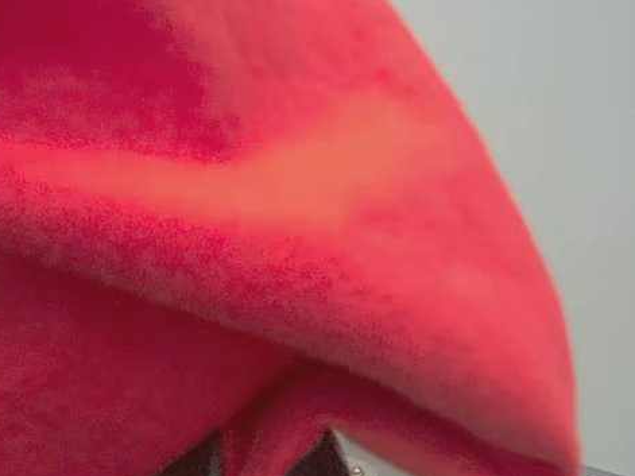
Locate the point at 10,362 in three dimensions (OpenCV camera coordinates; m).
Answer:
(-0.035, 0.014, 0.071)

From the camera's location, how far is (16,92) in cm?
6.8

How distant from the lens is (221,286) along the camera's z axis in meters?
0.068

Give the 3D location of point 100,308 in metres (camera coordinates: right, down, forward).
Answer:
(-0.025, 0.008, 0.074)

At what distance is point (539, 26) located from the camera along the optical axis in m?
0.598

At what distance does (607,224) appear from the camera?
0.627 meters

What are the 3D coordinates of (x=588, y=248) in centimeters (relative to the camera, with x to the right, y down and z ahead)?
(24.1, 1.2, 64.3)

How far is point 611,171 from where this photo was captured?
61.1cm

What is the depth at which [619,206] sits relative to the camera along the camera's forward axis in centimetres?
61.8

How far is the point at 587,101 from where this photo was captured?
0.601 meters

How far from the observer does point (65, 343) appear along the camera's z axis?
0.240 feet

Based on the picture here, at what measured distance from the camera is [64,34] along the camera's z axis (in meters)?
0.068
